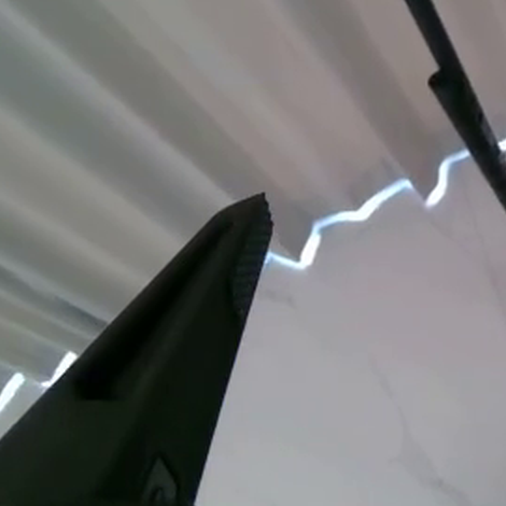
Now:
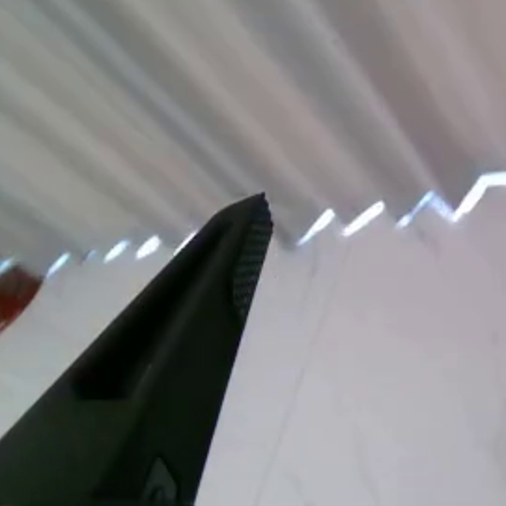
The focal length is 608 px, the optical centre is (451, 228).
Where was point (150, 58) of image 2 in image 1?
out of view
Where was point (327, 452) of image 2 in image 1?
out of view
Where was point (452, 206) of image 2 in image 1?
[295, 260]
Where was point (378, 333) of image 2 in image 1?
[258, 401]
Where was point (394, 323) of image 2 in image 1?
[272, 386]
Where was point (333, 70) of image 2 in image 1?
[144, 152]
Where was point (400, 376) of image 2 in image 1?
[294, 432]
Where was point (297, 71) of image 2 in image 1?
[105, 162]
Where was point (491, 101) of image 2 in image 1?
[309, 149]
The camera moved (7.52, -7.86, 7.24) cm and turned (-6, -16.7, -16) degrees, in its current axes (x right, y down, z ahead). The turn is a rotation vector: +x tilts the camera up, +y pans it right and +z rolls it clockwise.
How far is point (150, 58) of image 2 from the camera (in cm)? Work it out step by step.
Same point in image 1: out of view, so can't triangulate
Depth ≈ 131.9 cm
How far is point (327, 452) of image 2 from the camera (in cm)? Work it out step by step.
Same point in image 1: out of view, so can't triangulate
Depth ≈ 128.9 cm
